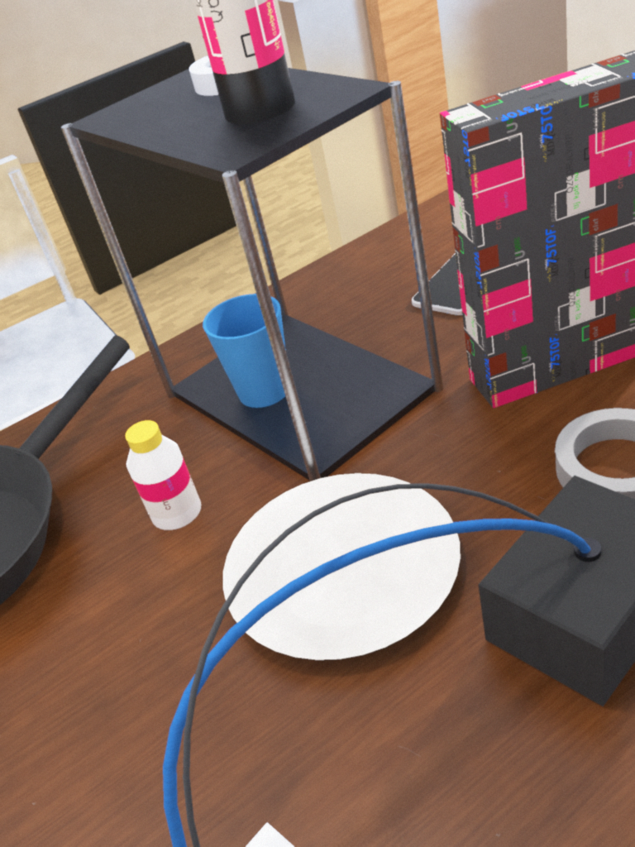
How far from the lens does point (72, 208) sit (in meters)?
3.029

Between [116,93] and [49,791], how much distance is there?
2.749 m

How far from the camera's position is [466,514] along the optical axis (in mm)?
751

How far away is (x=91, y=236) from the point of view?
311.4 cm

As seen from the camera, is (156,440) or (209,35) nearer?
(209,35)

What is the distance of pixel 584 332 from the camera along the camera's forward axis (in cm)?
82.7

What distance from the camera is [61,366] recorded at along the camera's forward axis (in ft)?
6.560

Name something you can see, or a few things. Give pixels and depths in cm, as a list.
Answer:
- plate [355, 592]: 70.4 cm

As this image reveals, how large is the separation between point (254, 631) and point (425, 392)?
12.77 inches

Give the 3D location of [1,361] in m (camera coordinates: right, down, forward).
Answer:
(-0.761, -0.150, 2.077)

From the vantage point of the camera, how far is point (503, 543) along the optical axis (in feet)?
2.355

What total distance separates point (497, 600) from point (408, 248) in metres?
0.633

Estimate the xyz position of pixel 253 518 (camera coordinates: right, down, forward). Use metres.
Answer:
(-0.057, 0.084, 0.769)

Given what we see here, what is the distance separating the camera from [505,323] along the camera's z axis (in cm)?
79.4

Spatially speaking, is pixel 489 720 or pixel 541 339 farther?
pixel 541 339

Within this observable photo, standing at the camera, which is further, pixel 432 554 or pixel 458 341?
pixel 458 341

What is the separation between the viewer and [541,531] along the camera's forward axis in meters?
0.552

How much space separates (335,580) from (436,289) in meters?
0.439
